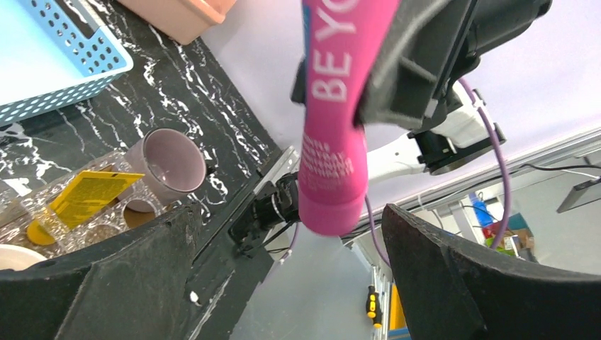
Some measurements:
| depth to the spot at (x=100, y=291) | 72 mm. |
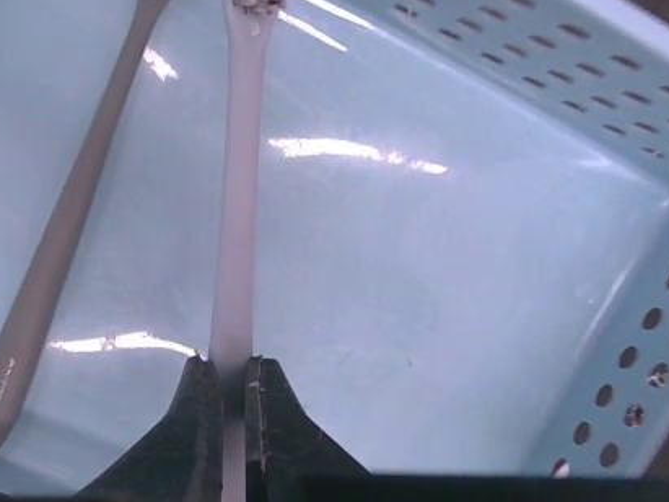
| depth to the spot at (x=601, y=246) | 256 mm. |
